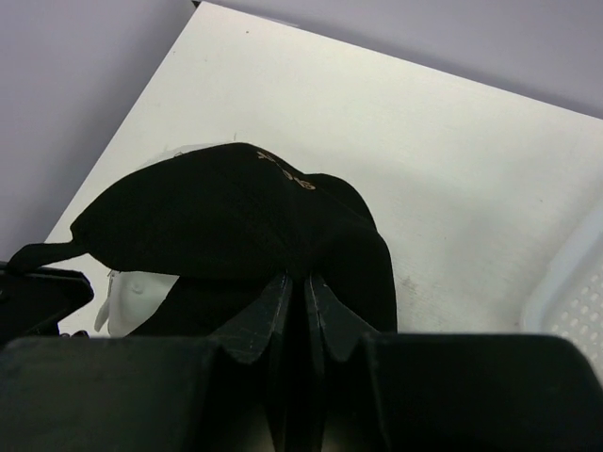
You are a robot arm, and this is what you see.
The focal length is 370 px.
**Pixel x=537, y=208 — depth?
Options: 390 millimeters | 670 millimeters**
390 millimeters

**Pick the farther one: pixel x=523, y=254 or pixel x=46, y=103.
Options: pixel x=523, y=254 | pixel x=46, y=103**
pixel x=46, y=103

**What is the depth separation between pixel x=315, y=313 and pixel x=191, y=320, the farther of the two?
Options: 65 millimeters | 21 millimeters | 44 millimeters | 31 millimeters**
65 millimeters

